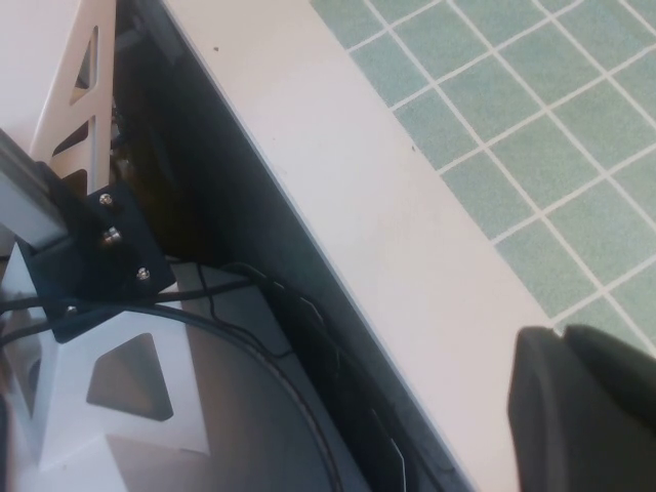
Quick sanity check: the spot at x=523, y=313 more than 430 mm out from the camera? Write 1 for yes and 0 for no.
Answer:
0
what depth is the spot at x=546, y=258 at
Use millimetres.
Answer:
about 302 mm
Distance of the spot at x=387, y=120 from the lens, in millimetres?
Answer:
about 336 mm
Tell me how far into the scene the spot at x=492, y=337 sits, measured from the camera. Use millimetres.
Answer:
about 288 mm
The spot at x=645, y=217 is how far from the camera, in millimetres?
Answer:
about 303 mm
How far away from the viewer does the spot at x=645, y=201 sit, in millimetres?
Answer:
about 306 mm
